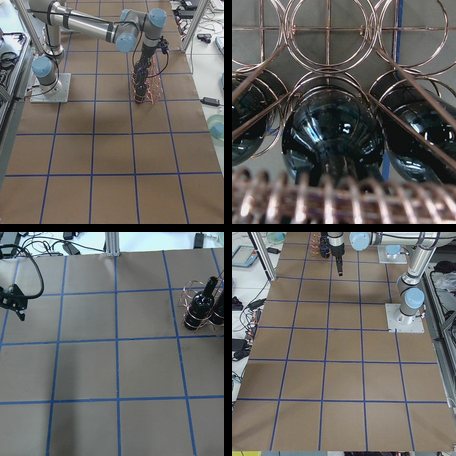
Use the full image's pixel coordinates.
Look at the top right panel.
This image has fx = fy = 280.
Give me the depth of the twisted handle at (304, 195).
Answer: I'd estimate 4.4 inches.
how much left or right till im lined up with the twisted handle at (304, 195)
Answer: 0.7 inches to the left.
